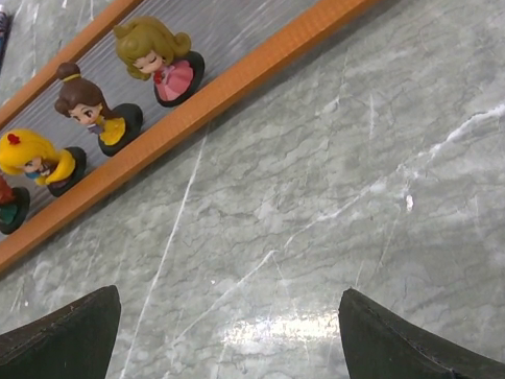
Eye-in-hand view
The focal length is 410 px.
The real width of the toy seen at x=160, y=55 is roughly 4.8 centimeters.
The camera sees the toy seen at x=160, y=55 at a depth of 27.4 centimeters.
